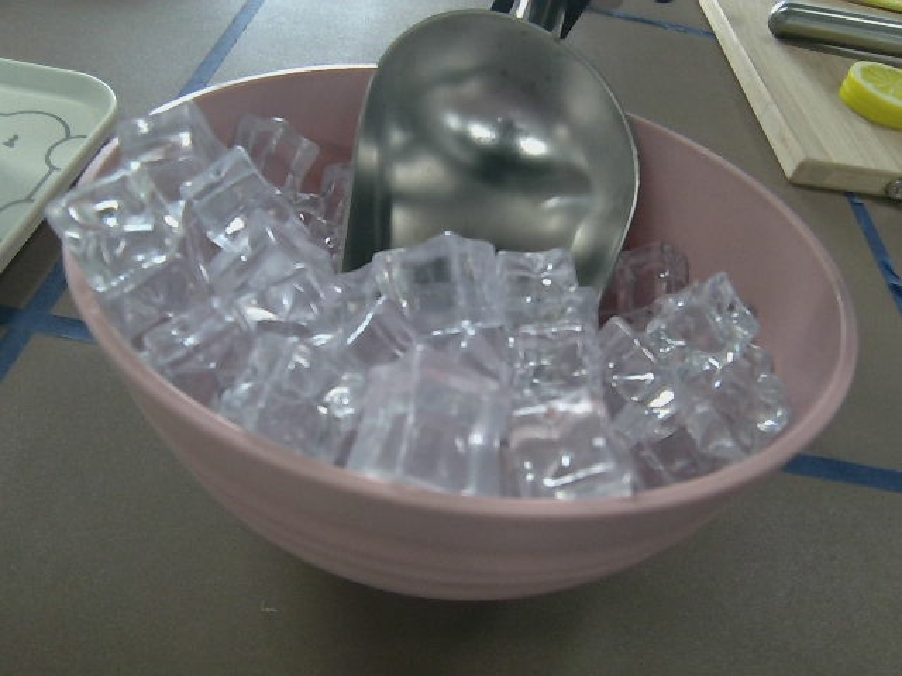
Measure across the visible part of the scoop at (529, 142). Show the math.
True size ≈ 9.3 cm
Endpoints: (359, 127), (636, 152)
Size in the image = √((636 - 359)² + (152 - 127)²) = 278 px
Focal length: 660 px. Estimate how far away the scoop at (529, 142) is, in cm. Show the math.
Depth = focal length × true size / size in the image = 660 × 9.3 / 278 = 22.1 cm
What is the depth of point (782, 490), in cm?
25.7
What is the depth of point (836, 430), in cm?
28.1
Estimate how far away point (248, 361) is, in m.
0.14
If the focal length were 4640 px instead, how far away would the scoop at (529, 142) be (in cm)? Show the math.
Depth = focal length × true size / size in the image = 4640 × 9.3 / 278 = 155.2 cm
